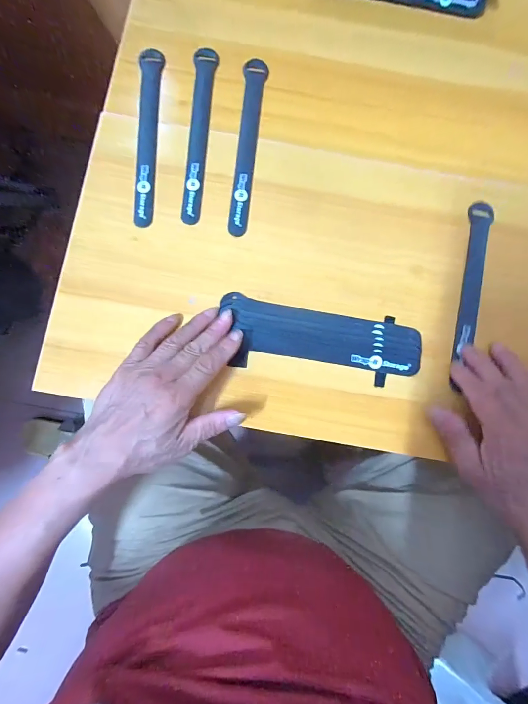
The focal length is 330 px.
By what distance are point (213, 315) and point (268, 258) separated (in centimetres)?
8.4

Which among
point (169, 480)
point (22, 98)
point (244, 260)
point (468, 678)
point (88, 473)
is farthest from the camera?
point (468, 678)

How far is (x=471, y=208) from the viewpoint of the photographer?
1.160ft

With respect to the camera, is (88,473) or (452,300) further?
(452,300)

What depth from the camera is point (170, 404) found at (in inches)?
10.75

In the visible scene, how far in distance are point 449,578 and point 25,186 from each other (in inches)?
31.87

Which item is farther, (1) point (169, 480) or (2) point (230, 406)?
(1) point (169, 480)

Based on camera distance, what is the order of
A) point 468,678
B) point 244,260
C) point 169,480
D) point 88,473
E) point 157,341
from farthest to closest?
point 468,678
point 169,480
point 244,260
point 157,341
point 88,473

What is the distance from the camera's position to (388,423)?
1.064ft

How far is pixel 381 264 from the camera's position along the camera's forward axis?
1.165 feet

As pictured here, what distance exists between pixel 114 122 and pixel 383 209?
301 millimetres

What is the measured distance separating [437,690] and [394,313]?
0.895 m

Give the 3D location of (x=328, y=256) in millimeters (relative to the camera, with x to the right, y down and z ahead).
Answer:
(68, -102, 357)

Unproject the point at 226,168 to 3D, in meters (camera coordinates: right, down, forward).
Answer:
(-0.039, -0.192, 0.350)

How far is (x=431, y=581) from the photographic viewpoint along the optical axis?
1.202 ft

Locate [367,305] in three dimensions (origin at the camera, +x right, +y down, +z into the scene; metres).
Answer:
(0.106, -0.048, 0.343)

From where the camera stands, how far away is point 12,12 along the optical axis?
0.435 meters

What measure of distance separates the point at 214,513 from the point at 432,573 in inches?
9.88

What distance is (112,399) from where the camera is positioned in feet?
0.957

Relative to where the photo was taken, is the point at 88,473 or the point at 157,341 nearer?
the point at 88,473

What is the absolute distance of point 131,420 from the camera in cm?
27.6

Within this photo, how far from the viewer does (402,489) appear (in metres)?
0.415

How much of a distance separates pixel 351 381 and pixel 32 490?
295 millimetres
